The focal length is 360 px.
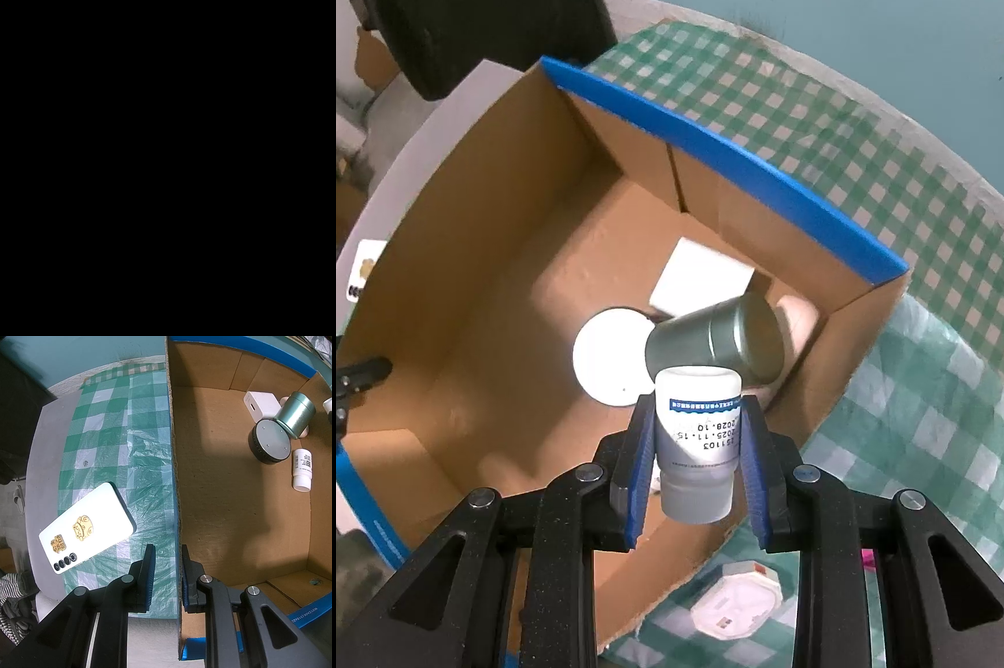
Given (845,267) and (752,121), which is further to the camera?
(752,121)

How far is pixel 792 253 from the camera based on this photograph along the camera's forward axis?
0.570ft

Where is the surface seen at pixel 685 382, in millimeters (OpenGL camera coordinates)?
(5, -14, -103)

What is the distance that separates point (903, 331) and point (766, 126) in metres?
0.563

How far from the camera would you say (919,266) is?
0.525 metres

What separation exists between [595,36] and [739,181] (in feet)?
3.683

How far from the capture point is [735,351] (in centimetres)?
15.0

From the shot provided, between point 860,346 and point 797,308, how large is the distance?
74mm

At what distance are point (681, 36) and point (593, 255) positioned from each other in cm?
76.9

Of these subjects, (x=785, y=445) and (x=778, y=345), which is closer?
(x=785, y=445)

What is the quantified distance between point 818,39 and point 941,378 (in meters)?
0.684

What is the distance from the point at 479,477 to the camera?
0.802 feet

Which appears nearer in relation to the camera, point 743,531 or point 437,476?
point 743,531

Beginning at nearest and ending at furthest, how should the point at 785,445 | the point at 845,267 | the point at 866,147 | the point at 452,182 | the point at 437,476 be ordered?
the point at 785,445, the point at 845,267, the point at 452,182, the point at 437,476, the point at 866,147

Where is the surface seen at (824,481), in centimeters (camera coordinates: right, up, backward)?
(3.6, -3.5, -7.3)

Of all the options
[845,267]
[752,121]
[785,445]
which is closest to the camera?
[785,445]

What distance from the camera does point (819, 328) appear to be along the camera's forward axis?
8.02 inches

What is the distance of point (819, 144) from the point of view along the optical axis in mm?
554

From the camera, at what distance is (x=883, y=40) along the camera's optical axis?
1.246 feet

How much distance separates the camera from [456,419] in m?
0.252

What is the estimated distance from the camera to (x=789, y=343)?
0.616ft

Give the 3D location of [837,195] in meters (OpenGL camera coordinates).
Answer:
(0.294, 0.242, -0.546)

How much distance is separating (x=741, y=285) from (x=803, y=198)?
85mm
